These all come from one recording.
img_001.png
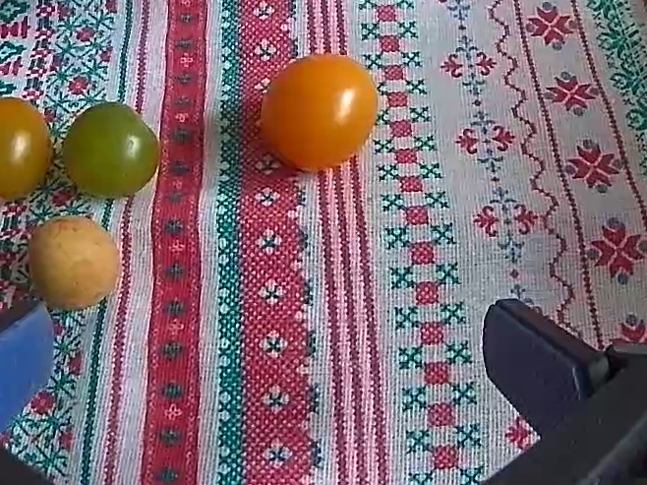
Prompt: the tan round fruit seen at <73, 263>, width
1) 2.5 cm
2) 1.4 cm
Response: 1

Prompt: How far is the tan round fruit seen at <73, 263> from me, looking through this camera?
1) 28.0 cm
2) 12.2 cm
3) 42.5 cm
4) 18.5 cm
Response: 4

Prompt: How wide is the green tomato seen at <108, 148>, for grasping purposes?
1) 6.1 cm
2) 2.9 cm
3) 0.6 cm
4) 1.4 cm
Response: 2

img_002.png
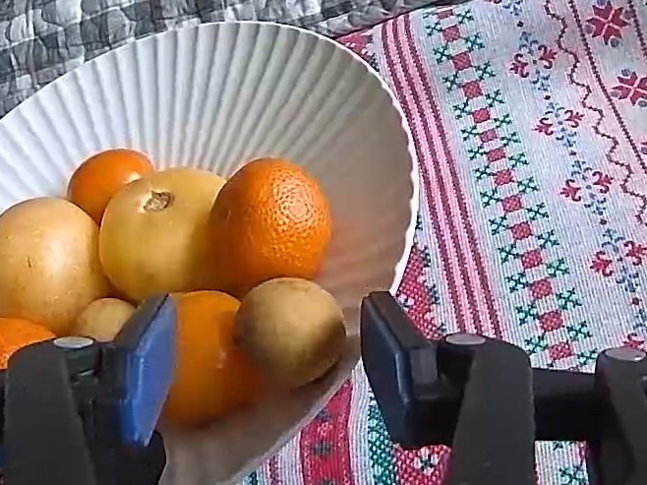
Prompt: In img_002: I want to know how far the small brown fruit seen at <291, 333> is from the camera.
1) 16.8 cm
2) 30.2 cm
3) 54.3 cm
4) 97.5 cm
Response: 1

